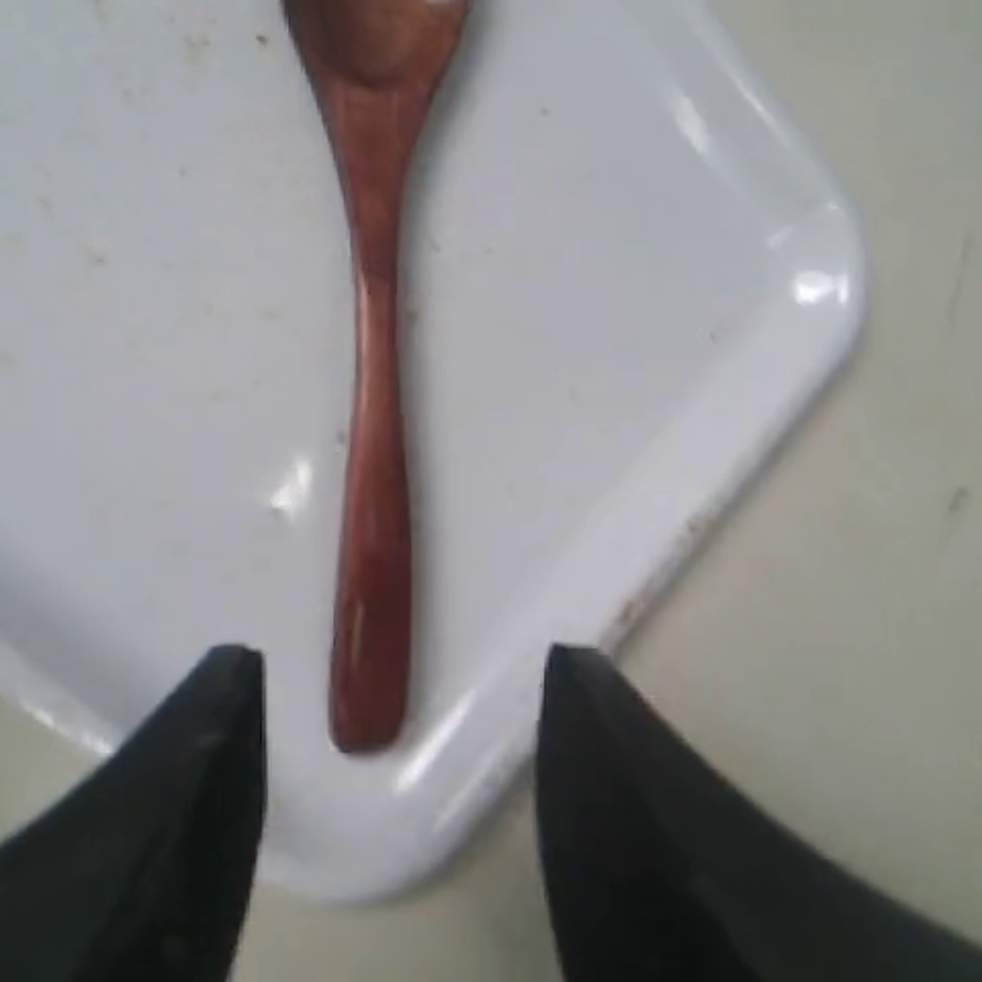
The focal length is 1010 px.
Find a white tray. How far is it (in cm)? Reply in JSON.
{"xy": [11, 391], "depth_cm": 17.3}
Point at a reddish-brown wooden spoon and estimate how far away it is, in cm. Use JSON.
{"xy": [373, 430], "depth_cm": 19.0}
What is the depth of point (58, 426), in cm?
17.6
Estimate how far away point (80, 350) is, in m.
0.177
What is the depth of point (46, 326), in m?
0.175
